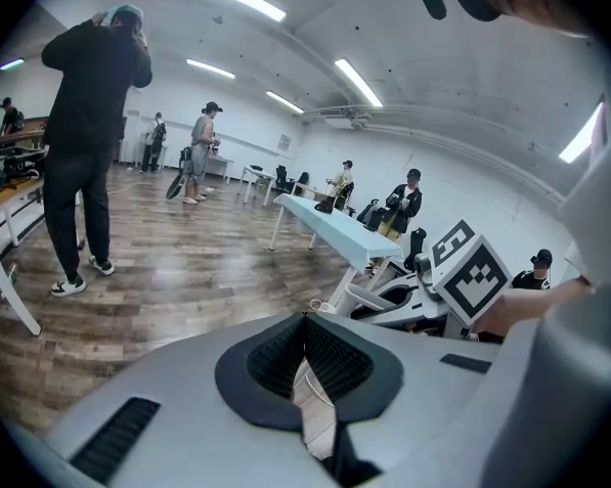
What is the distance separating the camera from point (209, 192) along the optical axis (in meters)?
3.029

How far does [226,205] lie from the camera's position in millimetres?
2812

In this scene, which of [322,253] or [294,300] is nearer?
[294,300]

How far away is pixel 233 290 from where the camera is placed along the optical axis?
1211 millimetres

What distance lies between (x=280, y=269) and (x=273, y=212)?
6.889ft

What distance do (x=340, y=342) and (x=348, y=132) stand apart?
5.406 metres

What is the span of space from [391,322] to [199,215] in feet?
8.484

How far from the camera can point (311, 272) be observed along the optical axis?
190.8 cm

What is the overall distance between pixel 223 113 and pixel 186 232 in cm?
461.9

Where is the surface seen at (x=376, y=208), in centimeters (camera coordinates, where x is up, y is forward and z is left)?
(80.9, 330.4, -161.6)

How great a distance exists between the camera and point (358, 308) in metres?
0.217

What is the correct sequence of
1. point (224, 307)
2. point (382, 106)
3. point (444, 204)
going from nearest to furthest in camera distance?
point (224, 307), point (382, 106), point (444, 204)

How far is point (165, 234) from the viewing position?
1361 mm

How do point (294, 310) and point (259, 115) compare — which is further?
point (259, 115)

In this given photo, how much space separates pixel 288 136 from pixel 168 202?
4.954 meters

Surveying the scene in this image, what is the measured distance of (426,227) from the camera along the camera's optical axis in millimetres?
2754

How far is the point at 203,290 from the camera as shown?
1068 millimetres

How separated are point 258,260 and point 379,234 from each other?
4.517 ft

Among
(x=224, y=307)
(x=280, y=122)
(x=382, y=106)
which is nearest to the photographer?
(x=224, y=307)

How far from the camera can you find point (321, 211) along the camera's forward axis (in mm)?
1554

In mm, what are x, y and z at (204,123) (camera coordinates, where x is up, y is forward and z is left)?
(1769, 1654, 1495)

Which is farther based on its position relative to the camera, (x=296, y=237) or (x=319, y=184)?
(x=319, y=184)

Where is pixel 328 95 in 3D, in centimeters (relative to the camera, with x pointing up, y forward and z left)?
(405.5, 318.3, -63.6)
